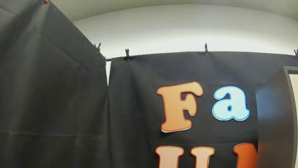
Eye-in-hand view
Is point (122,25) or point (116,92) the nearer one? Tell me briefly.
=> Point (116,92) is closest.
what is distance between point (241,165) and point (116,92)
Measure in centimeters. Tell me briefly.
=> That's roughly 92.3 centimetres.
Say which is more distant from the camera: point (208,167) or point (52,39). Tell me briefly.
=> The farther one is point (208,167).
